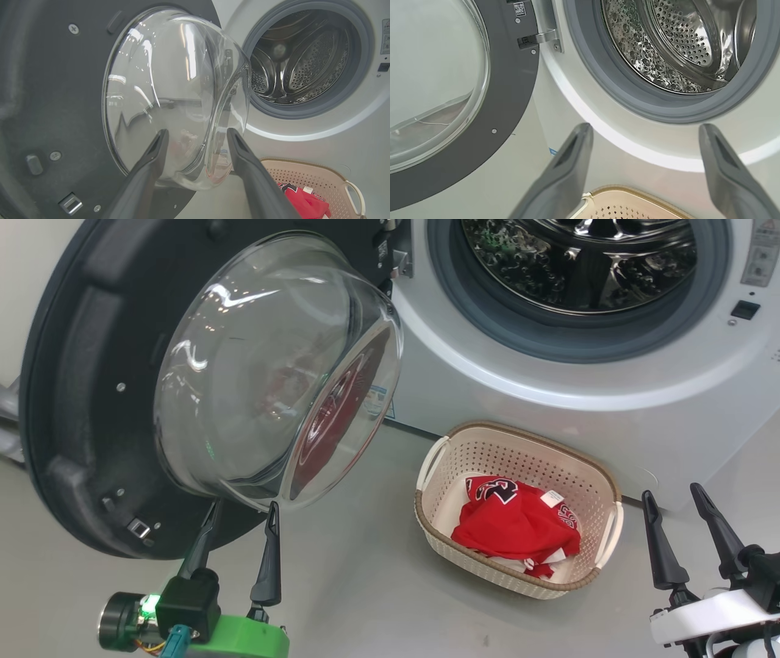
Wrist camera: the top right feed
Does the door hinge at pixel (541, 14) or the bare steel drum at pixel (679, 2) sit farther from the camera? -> the bare steel drum
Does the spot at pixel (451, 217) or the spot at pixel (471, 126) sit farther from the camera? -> the spot at pixel (451, 217)
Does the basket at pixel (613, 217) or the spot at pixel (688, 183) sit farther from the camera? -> the basket at pixel (613, 217)
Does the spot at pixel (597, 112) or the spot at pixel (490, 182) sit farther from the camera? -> the spot at pixel (490, 182)
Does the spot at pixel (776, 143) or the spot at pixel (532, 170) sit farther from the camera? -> the spot at pixel (532, 170)
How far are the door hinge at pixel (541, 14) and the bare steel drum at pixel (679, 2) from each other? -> 40.0 centimetres
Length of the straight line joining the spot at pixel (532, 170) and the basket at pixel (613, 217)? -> 34.7 centimetres
